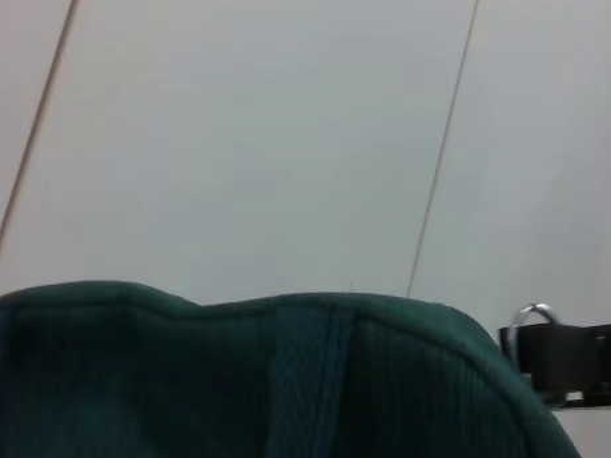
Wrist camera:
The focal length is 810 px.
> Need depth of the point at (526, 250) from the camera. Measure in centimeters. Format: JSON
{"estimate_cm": 84.2}
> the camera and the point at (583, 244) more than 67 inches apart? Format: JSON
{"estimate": false}
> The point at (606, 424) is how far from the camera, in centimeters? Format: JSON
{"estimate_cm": 100.6}
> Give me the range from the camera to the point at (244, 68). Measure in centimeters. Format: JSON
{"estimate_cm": 56.7}
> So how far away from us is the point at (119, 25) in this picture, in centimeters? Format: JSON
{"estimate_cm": 49.9}
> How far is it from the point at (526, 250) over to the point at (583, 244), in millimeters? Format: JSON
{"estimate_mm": 123}
